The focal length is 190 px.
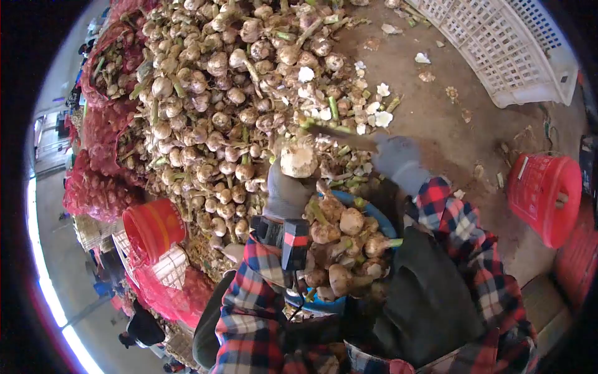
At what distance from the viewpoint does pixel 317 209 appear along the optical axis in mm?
350

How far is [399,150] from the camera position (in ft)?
0.935

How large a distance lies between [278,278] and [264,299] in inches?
1.83

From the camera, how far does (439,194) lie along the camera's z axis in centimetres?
24.9

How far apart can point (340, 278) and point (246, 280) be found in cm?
16.5

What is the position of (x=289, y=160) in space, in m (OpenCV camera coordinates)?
(-0.037, -0.038, 0.257)

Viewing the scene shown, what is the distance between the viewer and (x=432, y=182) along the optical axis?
0.264 meters

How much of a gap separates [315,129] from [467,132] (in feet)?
1.405

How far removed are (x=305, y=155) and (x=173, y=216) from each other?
722mm

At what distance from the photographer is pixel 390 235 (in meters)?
0.384

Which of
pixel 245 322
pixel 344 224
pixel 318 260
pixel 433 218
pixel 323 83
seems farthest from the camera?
pixel 323 83

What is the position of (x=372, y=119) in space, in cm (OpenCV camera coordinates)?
(13.7, -16.8, 43.6)

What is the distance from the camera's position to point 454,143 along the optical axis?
40.2cm

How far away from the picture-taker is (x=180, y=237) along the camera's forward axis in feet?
2.336

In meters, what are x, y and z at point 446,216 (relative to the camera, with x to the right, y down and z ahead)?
(0.201, 0.044, 0.243)

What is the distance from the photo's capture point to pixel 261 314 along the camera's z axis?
0.750 ft

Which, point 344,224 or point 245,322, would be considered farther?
point 344,224

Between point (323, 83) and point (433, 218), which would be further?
point (323, 83)

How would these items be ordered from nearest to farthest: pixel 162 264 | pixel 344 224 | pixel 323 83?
pixel 344 224
pixel 323 83
pixel 162 264

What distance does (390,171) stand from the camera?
30.7 cm

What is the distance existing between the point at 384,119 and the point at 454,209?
0.941 ft

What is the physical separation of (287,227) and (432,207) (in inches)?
8.44

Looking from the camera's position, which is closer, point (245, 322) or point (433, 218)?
point (245, 322)
